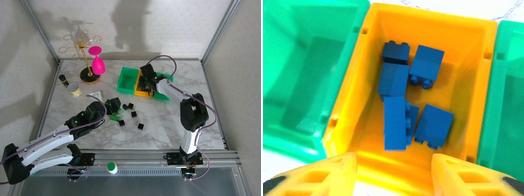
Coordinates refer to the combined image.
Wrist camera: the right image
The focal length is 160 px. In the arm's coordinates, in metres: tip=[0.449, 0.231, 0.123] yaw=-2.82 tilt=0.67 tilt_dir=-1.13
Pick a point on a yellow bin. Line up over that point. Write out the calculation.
Yellow bin: pixel (365, 61)
Spot straight below the gripper: (399, 153)
Gap right in the picture ≈ -0.033 m
Gap up in the picture ≈ 0.086 m
Picture right, in the arm's axes = (cos(yaw), sin(yaw)) = (cos(-2.82), sin(-2.82)) = (-0.949, -0.316)
Picture up, in the arm's axes = (-sin(yaw), cos(yaw)) = (0.316, -0.949)
Move = gap right × picture right + gap up × picture up = -0.033 × (-0.949, -0.316) + 0.086 × (0.316, -0.949) = (0.058, -0.071) m
New position = tip + move = (0.449, 0.231) + (0.058, -0.071) = (0.507, 0.160) m
Distance to move = √(0.058² + (-0.071)²) = 0.092 m
Lined up before moving (within 0.02 m)? 0.092 ≥ 0.02, so no
